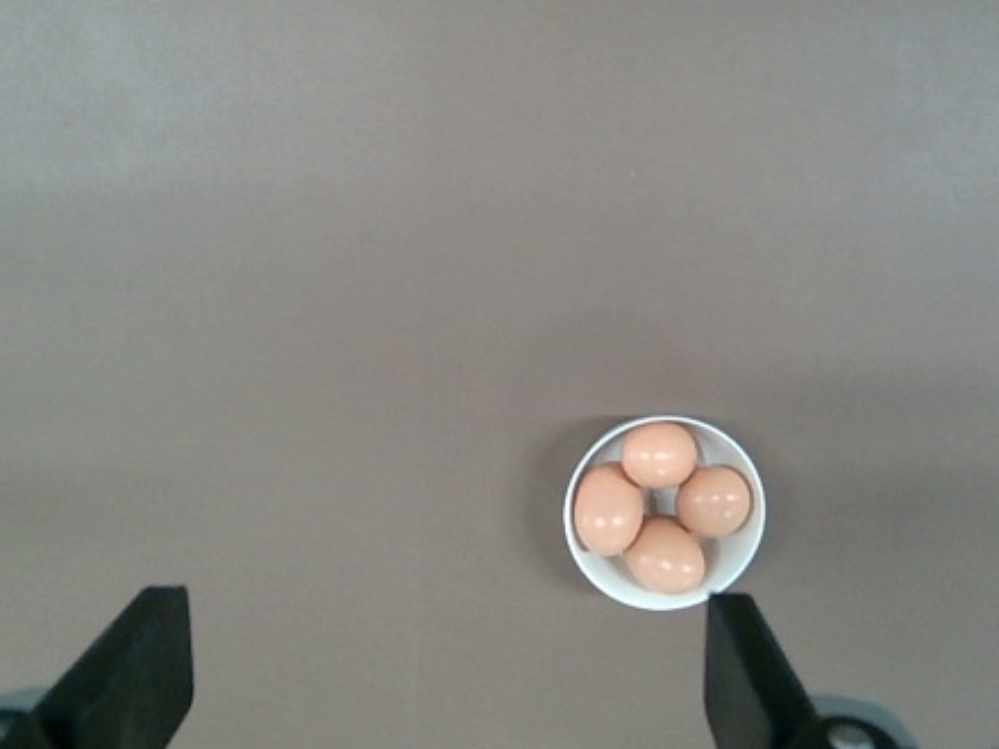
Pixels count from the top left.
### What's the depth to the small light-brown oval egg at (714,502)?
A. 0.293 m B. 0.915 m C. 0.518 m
C

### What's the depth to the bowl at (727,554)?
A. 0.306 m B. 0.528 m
B

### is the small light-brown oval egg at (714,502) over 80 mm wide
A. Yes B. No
B

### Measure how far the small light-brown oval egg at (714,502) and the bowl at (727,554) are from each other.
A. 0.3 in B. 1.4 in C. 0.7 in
B

